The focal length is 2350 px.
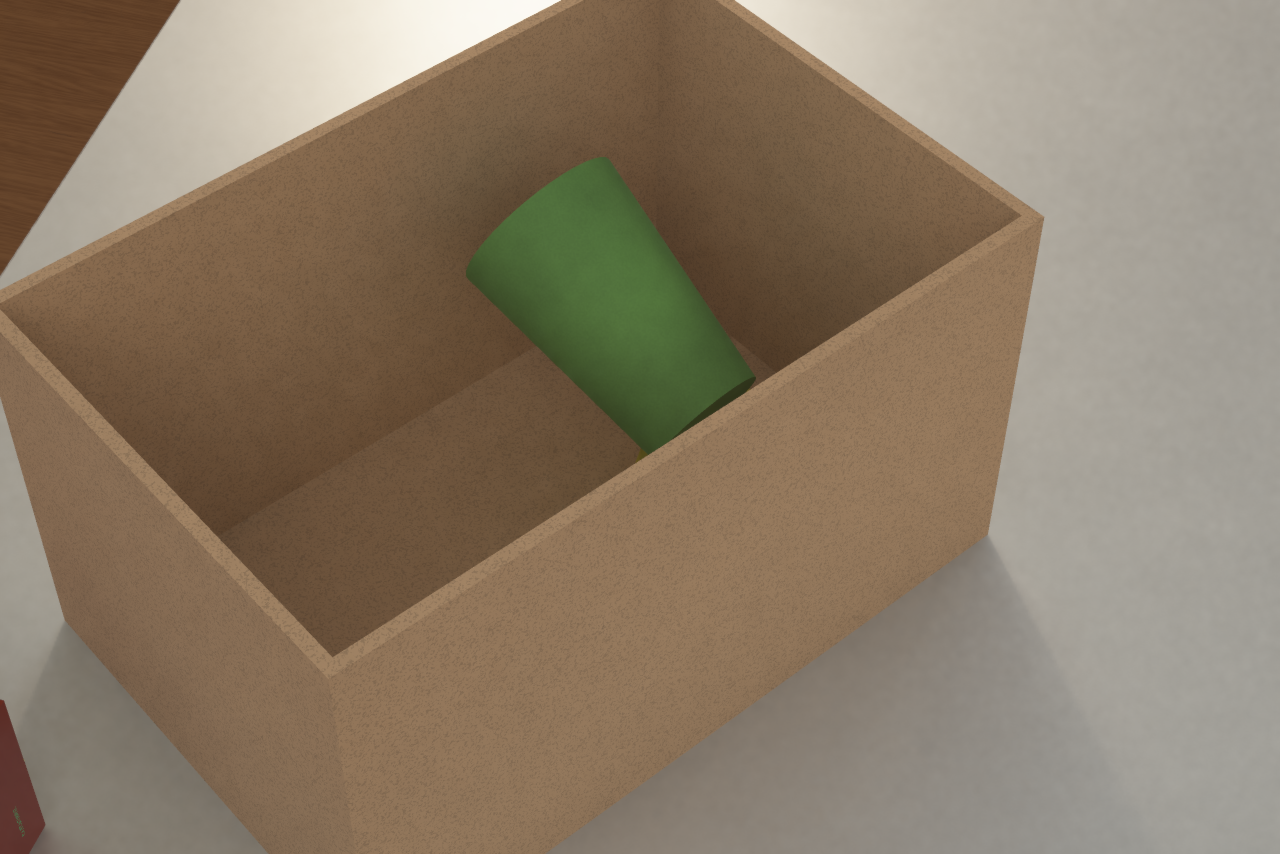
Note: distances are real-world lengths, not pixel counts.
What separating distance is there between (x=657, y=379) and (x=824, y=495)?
76mm

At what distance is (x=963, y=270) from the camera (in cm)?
78.7

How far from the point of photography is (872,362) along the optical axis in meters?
0.781

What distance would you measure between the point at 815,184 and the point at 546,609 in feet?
0.786

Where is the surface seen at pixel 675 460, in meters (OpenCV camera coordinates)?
(0.011, 0.010, 0.731)

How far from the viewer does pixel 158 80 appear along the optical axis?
1.116m

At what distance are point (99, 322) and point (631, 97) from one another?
24.3 centimetres

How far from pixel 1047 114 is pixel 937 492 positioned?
0.969 feet

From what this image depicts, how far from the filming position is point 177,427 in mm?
869

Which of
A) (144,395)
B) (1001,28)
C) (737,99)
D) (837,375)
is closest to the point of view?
(837,375)

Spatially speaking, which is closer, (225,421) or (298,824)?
(298,824)

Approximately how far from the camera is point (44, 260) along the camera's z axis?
40.64 inches

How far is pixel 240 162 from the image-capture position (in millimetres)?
1077

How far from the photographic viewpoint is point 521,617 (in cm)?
72.4

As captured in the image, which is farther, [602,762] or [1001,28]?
[1001,28]

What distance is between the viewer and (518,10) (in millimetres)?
1153

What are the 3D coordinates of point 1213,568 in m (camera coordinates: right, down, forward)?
(0.224, 0.055, 0.918)
